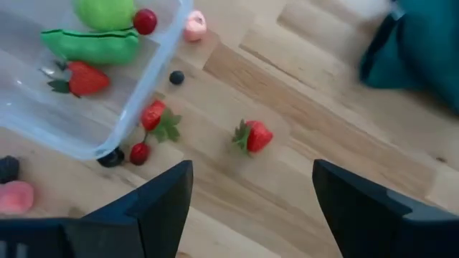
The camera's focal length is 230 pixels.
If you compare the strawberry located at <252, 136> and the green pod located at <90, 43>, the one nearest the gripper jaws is the strawberry.
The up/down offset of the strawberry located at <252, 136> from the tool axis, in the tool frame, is 1.2 inches down.
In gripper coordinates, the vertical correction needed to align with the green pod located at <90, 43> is 2.2 inches up.
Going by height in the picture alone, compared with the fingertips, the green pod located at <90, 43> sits higher.
